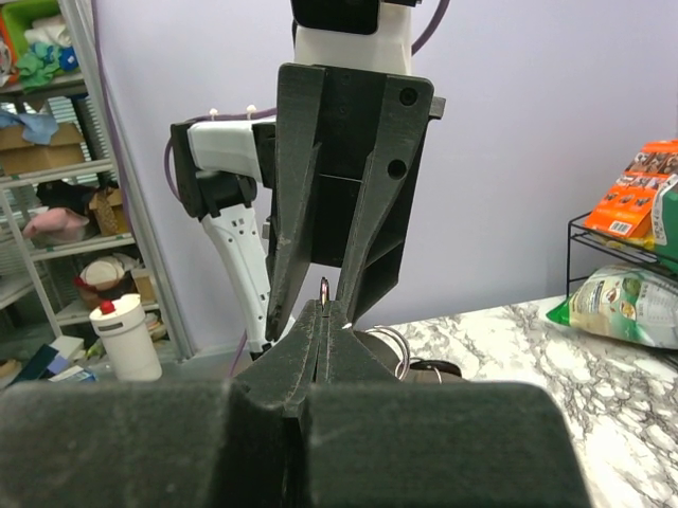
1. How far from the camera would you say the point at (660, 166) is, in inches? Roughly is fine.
26 inches
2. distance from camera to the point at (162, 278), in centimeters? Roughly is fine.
82 centimeters
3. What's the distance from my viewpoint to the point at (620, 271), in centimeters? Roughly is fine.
67 centimeters
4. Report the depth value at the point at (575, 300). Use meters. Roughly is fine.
0.70 meters
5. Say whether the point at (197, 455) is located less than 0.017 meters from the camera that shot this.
no
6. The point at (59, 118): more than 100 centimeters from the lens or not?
yes
